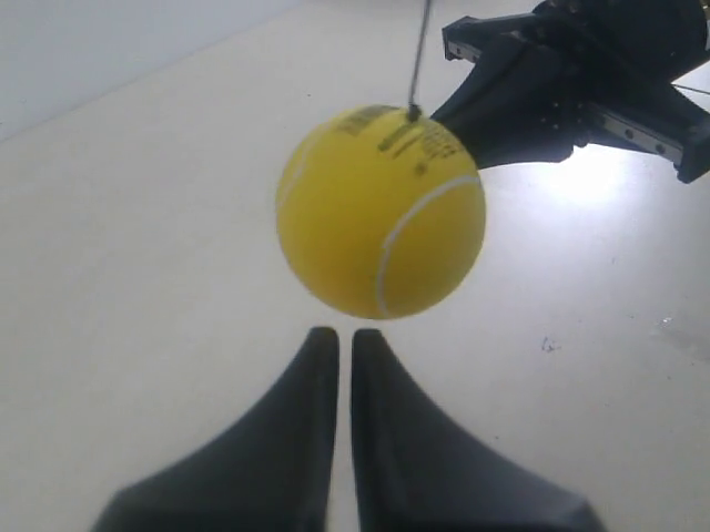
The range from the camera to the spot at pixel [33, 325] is 34 cm.
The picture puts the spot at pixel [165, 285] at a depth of 37 cm.
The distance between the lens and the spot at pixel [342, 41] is 75 cm.
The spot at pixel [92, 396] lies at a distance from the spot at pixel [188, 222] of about 16 cm.
